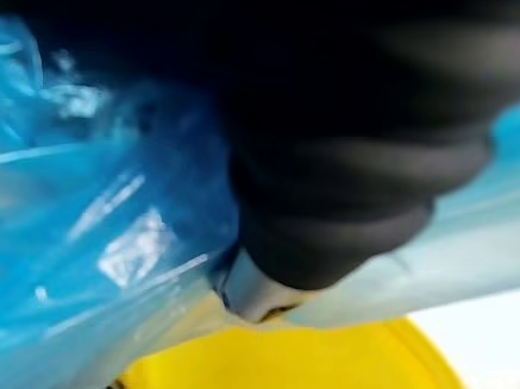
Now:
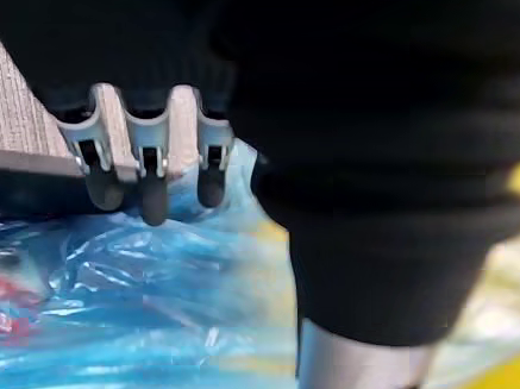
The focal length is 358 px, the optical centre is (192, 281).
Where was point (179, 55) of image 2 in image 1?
on the gripper
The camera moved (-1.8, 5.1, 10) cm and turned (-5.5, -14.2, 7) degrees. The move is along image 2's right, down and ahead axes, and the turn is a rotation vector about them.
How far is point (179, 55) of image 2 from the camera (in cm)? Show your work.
Same point in image 1: it moves with the camera, so can't triangulate
Estimated depth ≈ 5.9 cm
